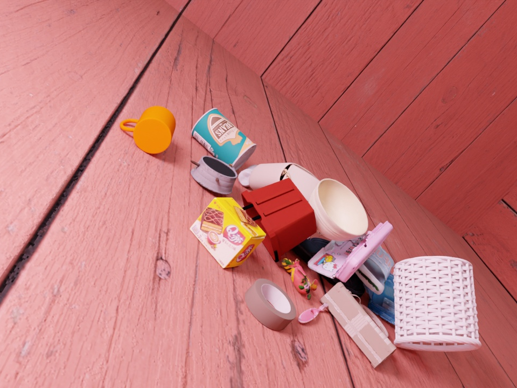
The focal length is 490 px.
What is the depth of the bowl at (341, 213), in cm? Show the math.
Endpoints: (336, 180), (336, 240)
True span ~ 13.6 cm
Apparent span = 240 - 180 = 60 px
Distance from the camera = focal length * true span / apparent span = 490 * 13.6 / 60 = 111.1 cm
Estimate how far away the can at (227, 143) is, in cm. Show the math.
Endpoints: (198, 118), (245, 161)
True span ~ 16.8 cm
Apparent span = sqrt((245 - 198)**2 + (161 - 118)**2) = 64 px
Distance from the camera = focal length * true span / apparent span = 490 * 16.8 / 64 = 128.6 cm
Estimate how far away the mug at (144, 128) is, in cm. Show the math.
Endpoints: (134, 140), (175, 120)
True span ~ 9.9 cm
Apparent span = sqrt((175 - 134)**2 + (140 - 120)**2) = 46 px
Distance from the camera = focal length * true span / apparent span = 490 * 9.9 / 46 = 105.5 cm
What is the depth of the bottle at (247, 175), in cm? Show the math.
Endpoints: (253, 165), (244, 187)
True span ~ 6.4 cm
Apparent span = sqrt((253 - 244)**2 + (187 - 165)**2) = 24 px
Distance from the camera = focal length * true span / apparent span = 490 * 6.4 / 24 = 130.7 cm
